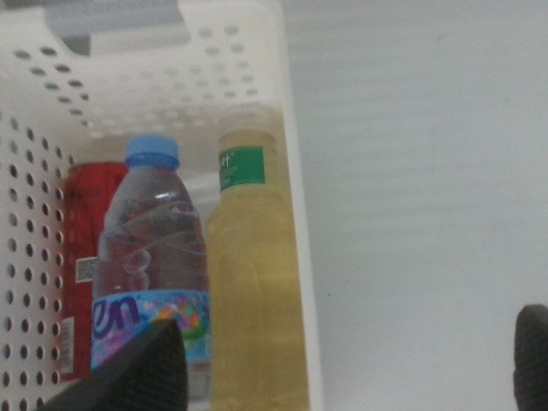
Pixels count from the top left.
Question: How wide must the gripper open to fit around the blue cap at <151, 148> (centimetres)? Return JSON.
Answer: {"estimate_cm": 2.0}

Question: How far does the blue cap at <151, 148> lie from the point of view of this shot (centimetres)? Return JSON.
Answer: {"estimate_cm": 32.9}

Question: what length is the blue cap at <151, 148>
Answer in centimetres. Return JSON.
Answer: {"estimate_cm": 2.9}

Question: what is distance of the red can at <94, 178> to the camera
Answer in centimetres. Return JSON.
Answer: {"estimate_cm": 37.0}

Question: Guess how far the bottle at <151, 276> is from the lens. Answer in centimetres. Return JSON.
Answer: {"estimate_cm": 29.2}

